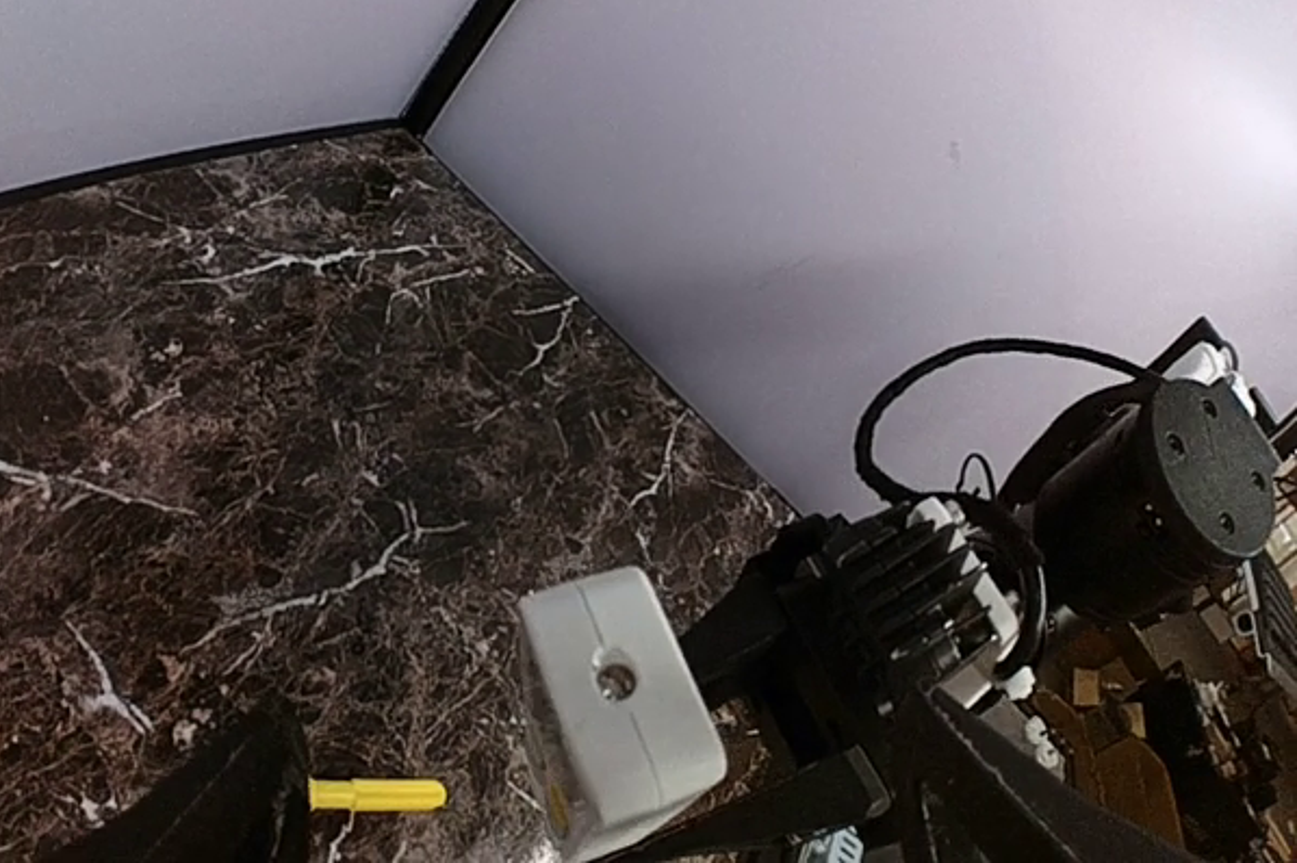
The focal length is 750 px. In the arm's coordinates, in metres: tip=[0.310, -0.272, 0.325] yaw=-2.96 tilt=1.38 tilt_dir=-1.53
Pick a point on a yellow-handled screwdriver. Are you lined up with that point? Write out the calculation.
Yellow-handled screwdriver: pixel (350, 796)
Going straight down, the gripper lands at: (602, 739)
Offset right in the picture ≈ 0.058 m, ignoring height (the point only appears left of the landing spot because of the viewpoint)
Offset up in the picture ≈ 0.072 m, ignoring height (the point only appears below the landing spot because of the viewpoint)
Picture right, in the arm's axes = (cos(yaw), sin(yaw)) = (cos(-2.96), sin(-2.96)) = (-0.984, -0.181)
Picture up, in the arm's axes = (-sin(yaw), cos(yaw)) = (0.181, -0.984)
Move = offset right · picture right + offset up · picture up = 0.058 · (-0.984, -0.181) + 0.072 · (0.181, -0.984) = (-0.044, -0.081) m
New position = tip + move = (0.310, -0.272) + (-0.044, -0.081) = (0.266, -0.353) m
Length of the move = √((-0.044)² + (-0.081)²) = 0.092 m
Lined up (within 0.02 m)? 0.092 ≥ 0.02, so no
